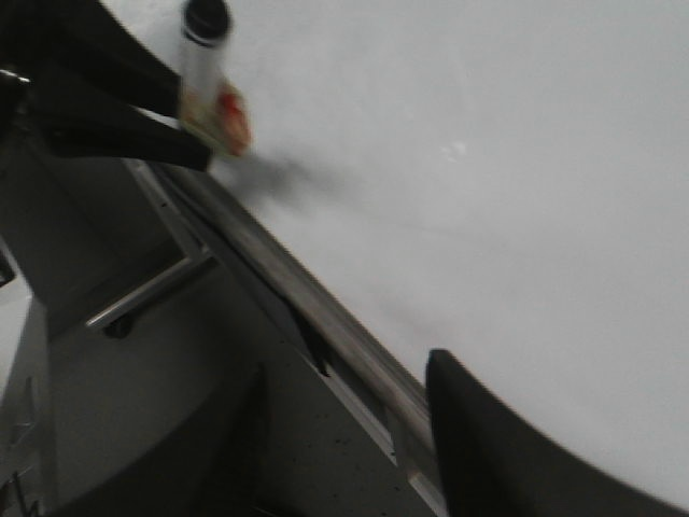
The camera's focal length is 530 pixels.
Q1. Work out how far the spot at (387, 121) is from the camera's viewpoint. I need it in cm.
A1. 25.3

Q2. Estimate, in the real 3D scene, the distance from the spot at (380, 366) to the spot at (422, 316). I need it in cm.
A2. 3.1

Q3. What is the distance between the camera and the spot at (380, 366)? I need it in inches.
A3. 9.3

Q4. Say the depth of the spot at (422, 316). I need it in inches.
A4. 9.7

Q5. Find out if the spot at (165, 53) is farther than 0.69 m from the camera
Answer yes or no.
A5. no

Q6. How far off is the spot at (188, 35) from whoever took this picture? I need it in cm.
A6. 19.9

